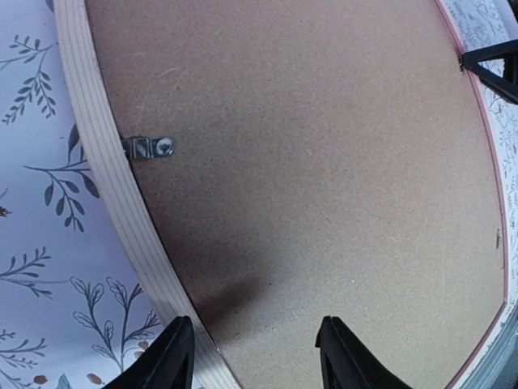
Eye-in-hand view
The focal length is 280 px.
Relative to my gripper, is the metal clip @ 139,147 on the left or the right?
Left
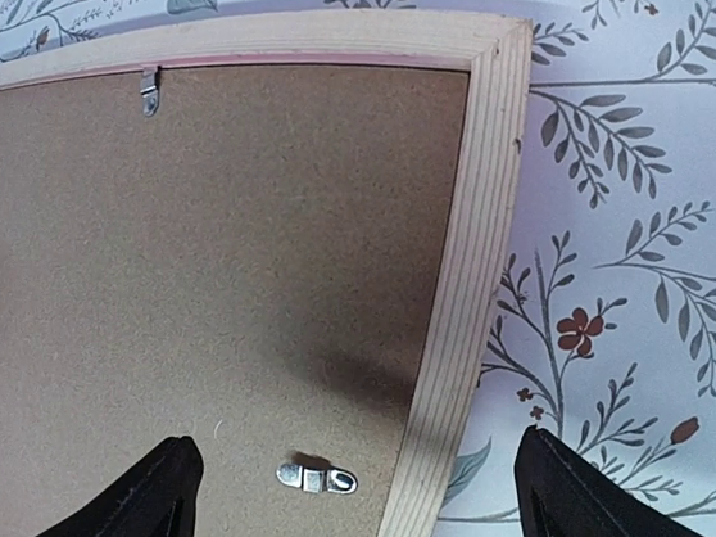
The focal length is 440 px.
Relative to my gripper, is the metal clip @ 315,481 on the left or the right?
Left
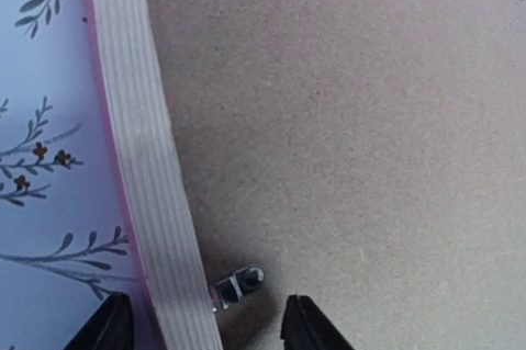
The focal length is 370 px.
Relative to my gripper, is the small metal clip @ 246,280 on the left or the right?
Right
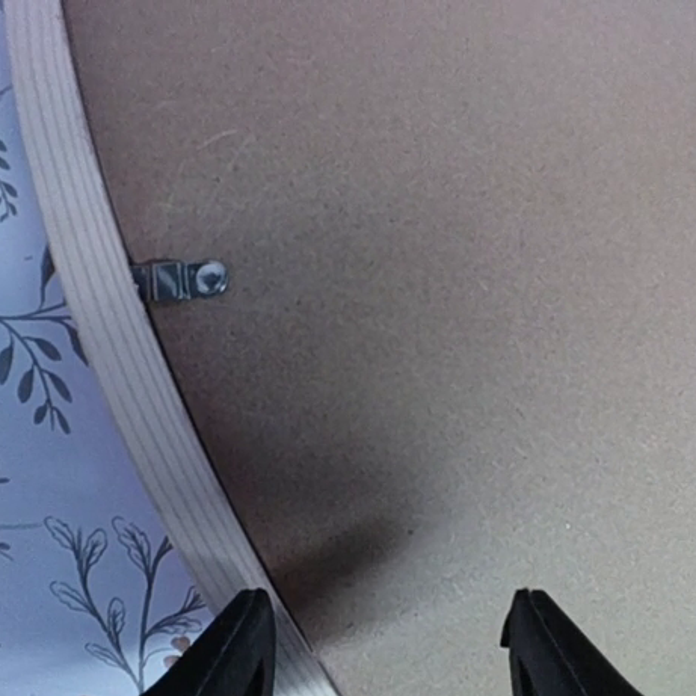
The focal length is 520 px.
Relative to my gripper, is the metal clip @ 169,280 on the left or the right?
Left
